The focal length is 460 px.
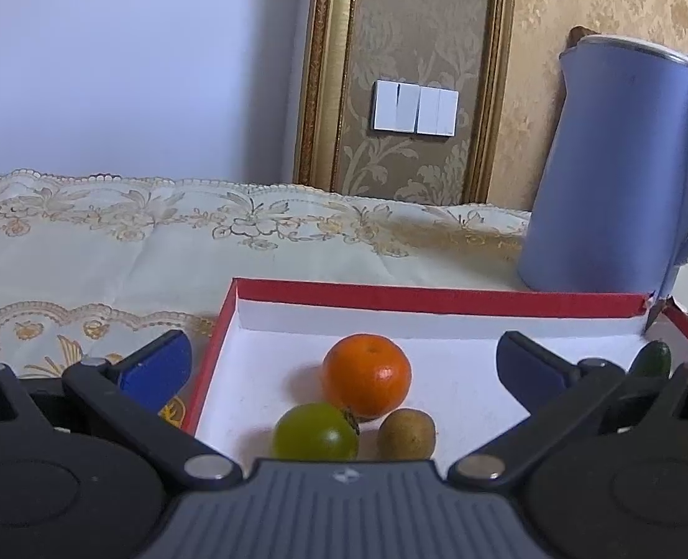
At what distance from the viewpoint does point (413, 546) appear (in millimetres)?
51

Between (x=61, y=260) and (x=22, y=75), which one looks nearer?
(x=61, y=260)

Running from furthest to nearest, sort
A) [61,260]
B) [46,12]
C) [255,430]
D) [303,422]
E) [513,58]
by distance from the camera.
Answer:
[513,58]
[46,12]
[61,260]
[255,430]
[303,422]

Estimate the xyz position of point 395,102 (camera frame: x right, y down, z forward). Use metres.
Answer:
(0.095, -0.322, 0.799)

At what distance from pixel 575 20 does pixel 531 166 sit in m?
0.40

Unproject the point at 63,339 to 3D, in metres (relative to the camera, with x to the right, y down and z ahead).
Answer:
(-0.172, 0.041, 0.246)

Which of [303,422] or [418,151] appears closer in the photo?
[303,422]

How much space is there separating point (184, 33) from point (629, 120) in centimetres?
73.6

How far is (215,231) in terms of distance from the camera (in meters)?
0.42

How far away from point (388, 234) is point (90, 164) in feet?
2.04

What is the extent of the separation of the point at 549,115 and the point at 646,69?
0.79 meters

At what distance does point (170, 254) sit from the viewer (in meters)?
0.37

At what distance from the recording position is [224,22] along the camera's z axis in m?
0.73

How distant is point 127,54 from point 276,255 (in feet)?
1.93

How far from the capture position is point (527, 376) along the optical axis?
0.12 m

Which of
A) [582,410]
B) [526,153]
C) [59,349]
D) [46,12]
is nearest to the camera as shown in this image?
[582,410]

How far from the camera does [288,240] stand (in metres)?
0.43

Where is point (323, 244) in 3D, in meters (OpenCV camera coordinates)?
(-0.019, -0.033, 0.429)

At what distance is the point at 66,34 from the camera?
63.9 cm

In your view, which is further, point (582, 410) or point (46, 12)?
point (46, 12)

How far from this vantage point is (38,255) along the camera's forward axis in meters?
0.33

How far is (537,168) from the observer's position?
1036mm

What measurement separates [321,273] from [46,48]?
0.71 m
